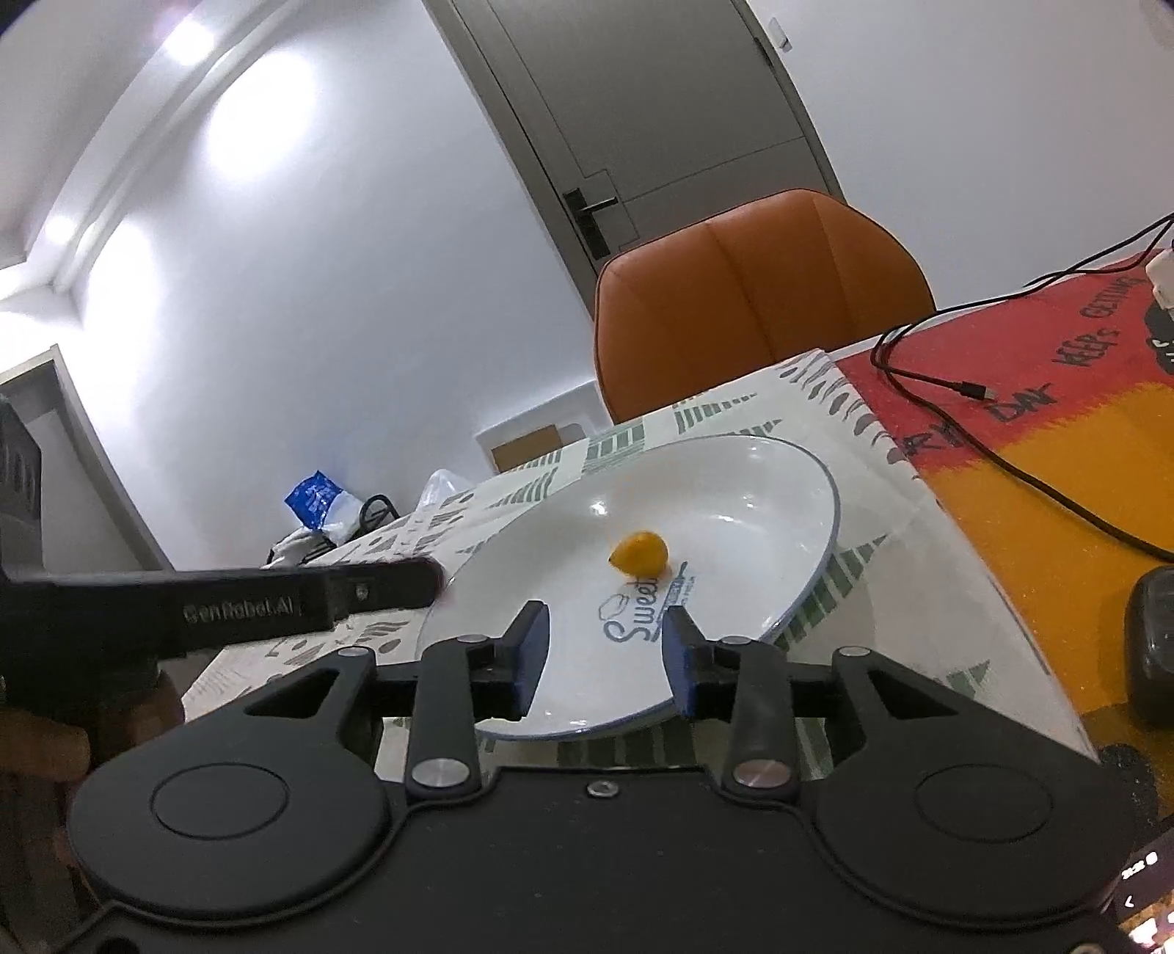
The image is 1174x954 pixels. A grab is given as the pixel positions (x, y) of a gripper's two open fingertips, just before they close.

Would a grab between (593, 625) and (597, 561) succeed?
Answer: No

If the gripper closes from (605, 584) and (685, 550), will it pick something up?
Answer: Yes

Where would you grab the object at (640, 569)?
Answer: [[607, 600], [680, 534]]

